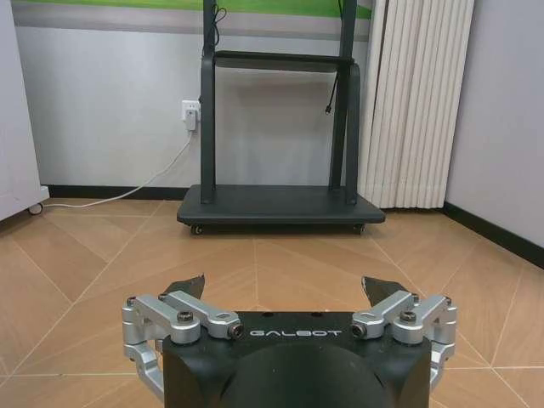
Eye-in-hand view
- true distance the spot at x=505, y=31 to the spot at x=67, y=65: 1.63 m.
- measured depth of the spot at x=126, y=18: 1.29 m.
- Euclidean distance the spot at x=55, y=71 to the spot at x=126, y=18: 0.36 m.
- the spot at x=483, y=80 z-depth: 1.21 m.
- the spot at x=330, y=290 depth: 0.81 m.
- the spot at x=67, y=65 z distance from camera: 1.33 m.
